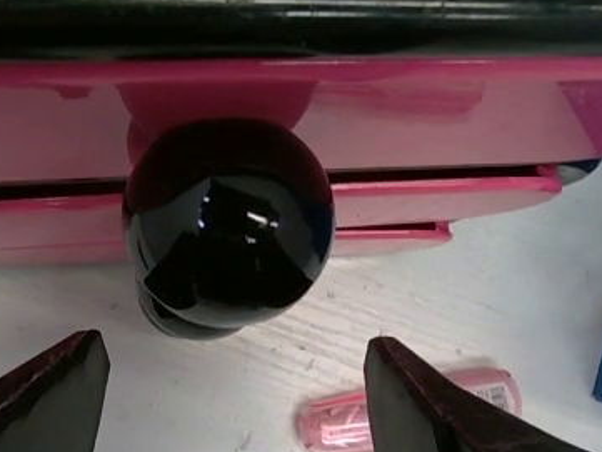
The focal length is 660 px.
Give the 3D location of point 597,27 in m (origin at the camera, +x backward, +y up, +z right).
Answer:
(-0.080, 0.023, 0.034)

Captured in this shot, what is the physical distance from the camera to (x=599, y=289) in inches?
10.98

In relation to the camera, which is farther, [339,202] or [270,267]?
[339,202]

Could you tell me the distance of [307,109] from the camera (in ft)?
0.29

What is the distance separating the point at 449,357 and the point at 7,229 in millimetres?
180

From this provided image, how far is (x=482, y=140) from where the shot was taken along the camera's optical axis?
0.11 m

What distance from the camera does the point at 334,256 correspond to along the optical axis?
254 mm

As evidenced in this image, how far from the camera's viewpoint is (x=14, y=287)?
227mm

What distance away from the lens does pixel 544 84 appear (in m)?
0.09

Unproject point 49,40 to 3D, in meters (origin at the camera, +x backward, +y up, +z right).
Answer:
(-0.067, 0.019, -0.026)

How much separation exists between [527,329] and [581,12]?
0.21 meters

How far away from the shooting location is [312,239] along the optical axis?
9.1 cm

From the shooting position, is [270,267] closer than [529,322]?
Yes

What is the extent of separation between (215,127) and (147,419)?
171 millimetres

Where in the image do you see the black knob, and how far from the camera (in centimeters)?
(225,222), 8.5 centimeters

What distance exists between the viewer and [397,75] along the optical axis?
3.18 inches

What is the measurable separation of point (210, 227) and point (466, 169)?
71 millimetres

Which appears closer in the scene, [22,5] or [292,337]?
[22,5]
